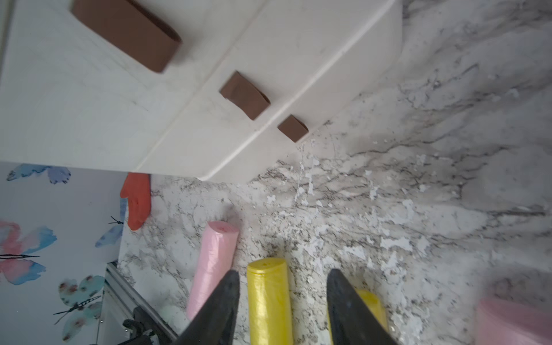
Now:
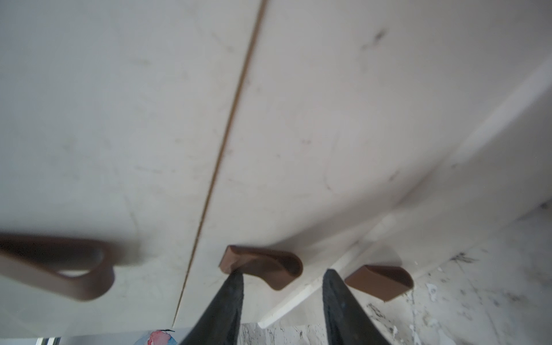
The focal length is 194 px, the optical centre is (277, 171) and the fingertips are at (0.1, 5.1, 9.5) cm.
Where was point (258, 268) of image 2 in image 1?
[246, 95]
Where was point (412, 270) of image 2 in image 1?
[307, 128]
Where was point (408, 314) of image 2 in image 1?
[299, 156]
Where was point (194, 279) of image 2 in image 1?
[200, 98]
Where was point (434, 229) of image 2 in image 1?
[324, 95]
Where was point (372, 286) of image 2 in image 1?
[290, 130]
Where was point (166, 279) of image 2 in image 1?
[183, 89]
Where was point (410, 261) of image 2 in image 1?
[310, 119]
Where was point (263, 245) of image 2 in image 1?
[254, 78]
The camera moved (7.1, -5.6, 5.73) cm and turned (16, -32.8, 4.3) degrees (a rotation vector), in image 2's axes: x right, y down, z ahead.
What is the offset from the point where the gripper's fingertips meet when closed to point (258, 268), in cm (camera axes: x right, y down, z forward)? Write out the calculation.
Match in image 1: (246, 95)
Lens distortion: small, but non-square pixels can throw off triangulation
Depth by eye ~ 9.1 cm
Right of the camera ~ -0.9 cm
Down from the camera ~ 4.3 cm
From the fingertips = (right, down, depth) - fingertips = (-0.9, 4.3, 9.1) - (0.1, 5.1, 9.5) = (-1.0, -0.8, -0.4) cm
Would the fingertips close on that exact spot? yes
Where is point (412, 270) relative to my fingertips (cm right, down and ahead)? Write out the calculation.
Match in image 1: (307, 128)
Lens distortion: small, but non-square pixels can throw off triangulation
Depth by eye ~ 12.7 cm
Right of the camera ~ 8.9 cm
Down from the camera ~ 6.1 cm
From the fingertips = (right, down, depth) - fingertips = (8.9, 6.1, 12.7) - (0.1, 5.1, 9.5) = (8.8, 1.0, 3.2) cm
Would the fingertips close on that exact spot? no
